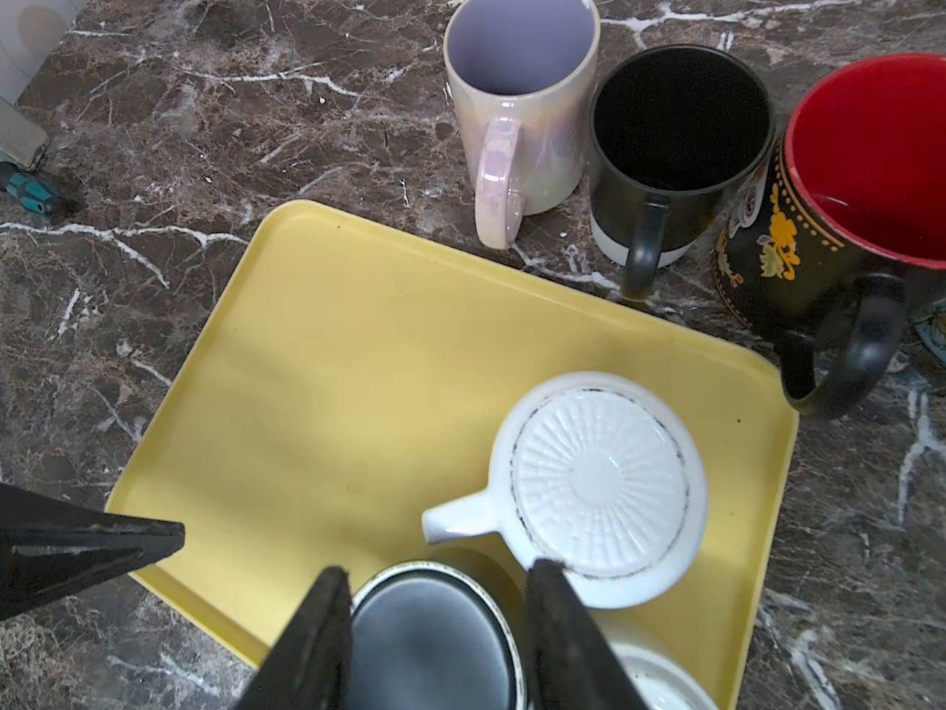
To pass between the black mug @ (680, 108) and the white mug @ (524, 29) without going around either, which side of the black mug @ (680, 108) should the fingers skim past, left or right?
left
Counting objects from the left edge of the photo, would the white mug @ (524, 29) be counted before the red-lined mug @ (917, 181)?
yes
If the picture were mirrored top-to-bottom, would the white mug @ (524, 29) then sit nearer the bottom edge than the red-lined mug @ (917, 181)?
yes
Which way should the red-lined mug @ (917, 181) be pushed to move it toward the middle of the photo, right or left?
left
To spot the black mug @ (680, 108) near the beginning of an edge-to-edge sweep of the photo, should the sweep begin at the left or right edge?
right
